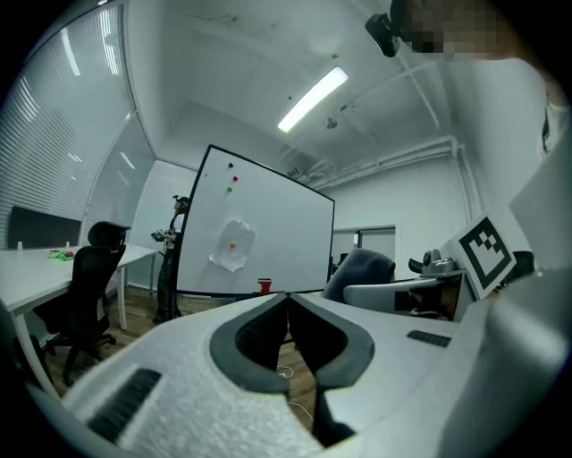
Tell me how far into the scene the spot at (248, 190) sits, measured from the camera.
84.4 cm
Find the depth of the spot at (264, 116).
230.5 cm
If I'm looking through this camera, how far away is the spot at (391, 288)?
10.0 cm
Given the spot at (276, 180) and the spot at (316, 180), return the one closer to the camera.
The spot at (276, 180)
Checking: how far is the spot at (348, 158) from my camera right now?
270.7 cm
Report the depth value at the spot at (287, 200).
101.4 cm
Using depth, how far is the spot at (248, 190) from the spot at (287, 200)?
31.2 cm
